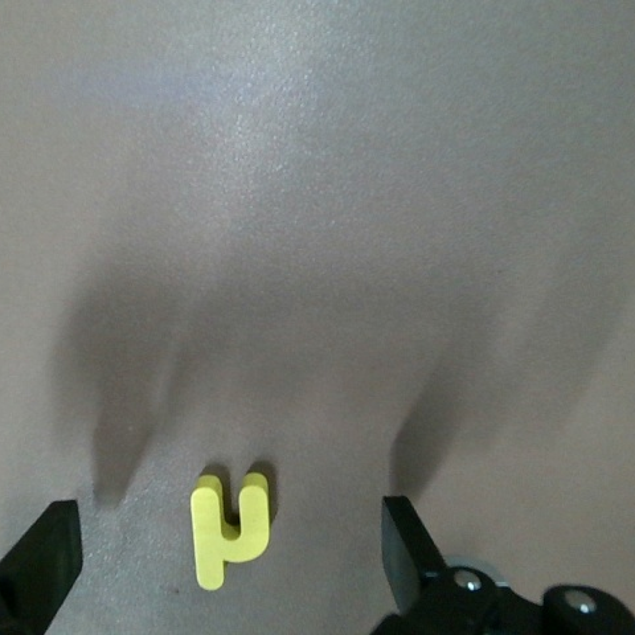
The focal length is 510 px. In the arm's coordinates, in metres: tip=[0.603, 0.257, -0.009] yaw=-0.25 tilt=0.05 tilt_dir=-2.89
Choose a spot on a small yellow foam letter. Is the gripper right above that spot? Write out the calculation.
Small yellow foam letter: at (228, 527)
Going straight down, the gripper lands at: (232, 506)
Offset right in the picture ≈ -0.001 m
Offset up in the picture ≈ -0.003 m
Picture right, in the arm's axes = (cos(yaw), sin(yaw)) = (cos(-0.25), sin(-0.25)) = (0.969, -0.247)
Picture up, in the arm's axes = (-sin(yaw), cos(yaw)) = (0.247, 0.969)
Move = offset right · picture right + offset up · picture up = -0.001 · (0.969, -0.247) + (-0.003) · (0.247, 0.969) = (-0.002, -0.003) m
Goal = tip + move = (0.603, 0.257) + (-0.002, -0.003) = (0.601, 0.254) m
Length of the move = √((-0.002)² + (-0.003)²) = 0.004 m
Lined up (within 0.02 m)? 0.004 < 0.02, so yes
